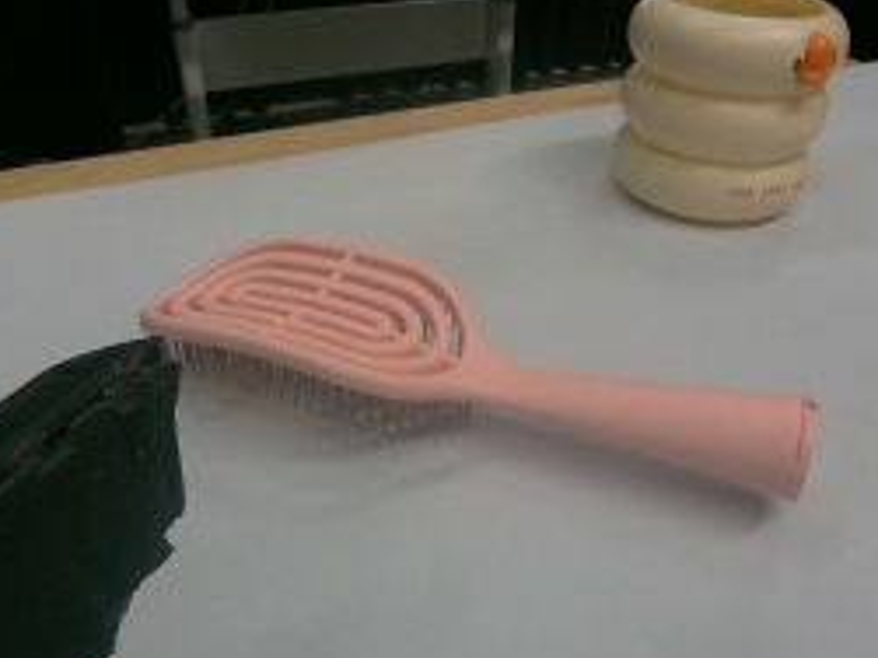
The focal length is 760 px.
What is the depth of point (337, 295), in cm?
26.5
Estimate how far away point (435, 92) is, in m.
2.134
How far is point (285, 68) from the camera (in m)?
1.755
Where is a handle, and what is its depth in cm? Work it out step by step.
Pixel: (729, 435)
Edge pixels: (487, 371), (810, 452)
Apparent size = √((810 - 487)² + (452 - 371)²) = 333 px
Real size ≈ 9.7 cm
Distance = focal length × real size / apparent size = 760 × 9.7 / 333 = 22.1 cm
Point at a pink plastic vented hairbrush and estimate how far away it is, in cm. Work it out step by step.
Pixel: (330, 323)
Edge pixels: (186, 280), (802, 477)
Apparent size = √((802 - 186)² + (477 - 280)²) = 647 px
Real size ≈ 20.9 cm
Distance = focal length × real size / apparent size = 760 × 20.9 / 647 = 24.6 cm
